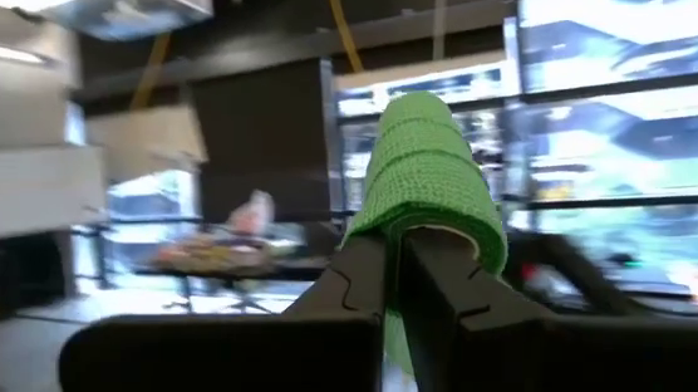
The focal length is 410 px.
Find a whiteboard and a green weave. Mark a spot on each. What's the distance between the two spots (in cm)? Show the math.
Whiteboard: at (42, 184), depth ≈ 391.3 cm
Green weave: at (426, 190), depth ≈ 9.8 cm
Gap across the image ≈ 298.1 cm
Depth gap = 391.3 - 9.8 = 381.5 cm
Straight-line distance = √(gap across the image² + depth gap²) = √(298.1² + 381.5²) = 484.2 cm
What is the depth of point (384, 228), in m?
0.10
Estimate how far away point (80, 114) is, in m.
4.62
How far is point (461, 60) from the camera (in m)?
3.42
